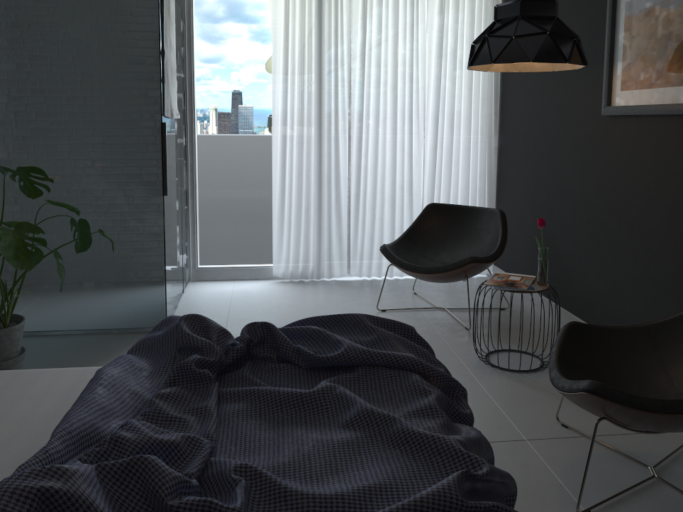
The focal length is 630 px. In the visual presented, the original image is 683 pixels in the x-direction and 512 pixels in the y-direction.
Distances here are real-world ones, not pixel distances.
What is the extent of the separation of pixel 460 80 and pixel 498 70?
62.2 inches

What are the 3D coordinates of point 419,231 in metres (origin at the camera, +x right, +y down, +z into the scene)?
(0.57, -0.18, 4.58)

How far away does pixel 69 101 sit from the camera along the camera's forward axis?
11.7 ft

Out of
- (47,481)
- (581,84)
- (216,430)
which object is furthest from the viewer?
(581,84)

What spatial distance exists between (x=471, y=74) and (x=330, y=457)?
4.05 meters

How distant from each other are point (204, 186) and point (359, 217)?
1.27 metres

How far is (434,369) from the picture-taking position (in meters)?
1.81

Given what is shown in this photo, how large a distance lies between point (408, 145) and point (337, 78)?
2.57 feet

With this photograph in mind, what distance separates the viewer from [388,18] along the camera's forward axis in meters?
4.75

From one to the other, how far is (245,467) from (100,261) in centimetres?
272

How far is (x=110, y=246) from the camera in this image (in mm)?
3760

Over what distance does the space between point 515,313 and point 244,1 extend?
3.08 meters

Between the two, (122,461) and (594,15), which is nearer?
(122,461)

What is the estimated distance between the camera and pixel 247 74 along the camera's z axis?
4837mm

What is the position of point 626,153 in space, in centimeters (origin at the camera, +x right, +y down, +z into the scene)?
(152, -55, 329)

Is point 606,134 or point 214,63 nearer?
point 606,134

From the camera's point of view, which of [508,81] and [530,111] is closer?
[530,111]

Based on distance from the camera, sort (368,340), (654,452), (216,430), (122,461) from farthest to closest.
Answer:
(654,452) > (368,340) > (216,430) > (122,461)

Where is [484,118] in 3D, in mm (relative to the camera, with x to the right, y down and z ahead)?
(1161, -1111, 4990)

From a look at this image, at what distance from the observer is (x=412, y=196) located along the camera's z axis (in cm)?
505

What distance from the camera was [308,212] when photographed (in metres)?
4.99

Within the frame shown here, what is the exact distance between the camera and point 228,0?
4699 mm

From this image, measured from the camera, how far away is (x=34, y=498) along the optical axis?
3.50ft
